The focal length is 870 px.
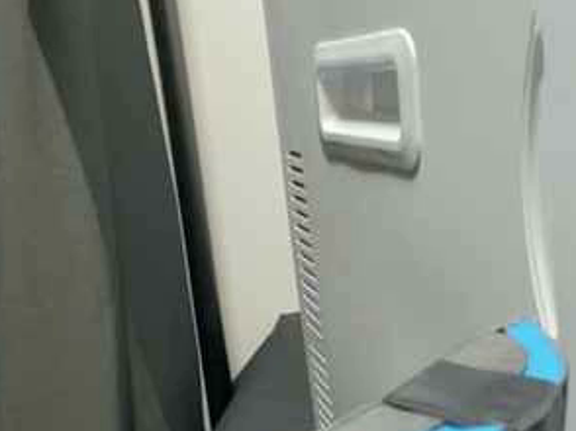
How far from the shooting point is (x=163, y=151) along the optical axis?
989 mm

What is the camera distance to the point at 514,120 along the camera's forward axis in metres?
0.22

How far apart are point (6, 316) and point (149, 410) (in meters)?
0.19

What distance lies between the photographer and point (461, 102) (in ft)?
0.83

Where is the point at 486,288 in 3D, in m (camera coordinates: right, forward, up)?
(0.059, 0.254, -0.022)

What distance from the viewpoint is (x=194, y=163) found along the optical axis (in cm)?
102.9

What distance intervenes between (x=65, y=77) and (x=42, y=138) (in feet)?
0.23

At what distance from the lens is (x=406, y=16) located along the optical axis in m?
0.28

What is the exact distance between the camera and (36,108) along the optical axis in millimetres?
889

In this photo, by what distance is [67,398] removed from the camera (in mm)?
904

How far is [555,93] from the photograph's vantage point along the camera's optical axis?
7.96 inches

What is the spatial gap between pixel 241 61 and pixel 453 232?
72.8cm

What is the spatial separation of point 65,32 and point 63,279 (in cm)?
24.3

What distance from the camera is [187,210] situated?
103.2 centimetres

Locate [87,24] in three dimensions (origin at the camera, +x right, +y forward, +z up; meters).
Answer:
(-0.195, 0.921, 0.189)

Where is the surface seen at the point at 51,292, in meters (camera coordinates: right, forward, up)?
(-0.226, 0.894, -0.076)
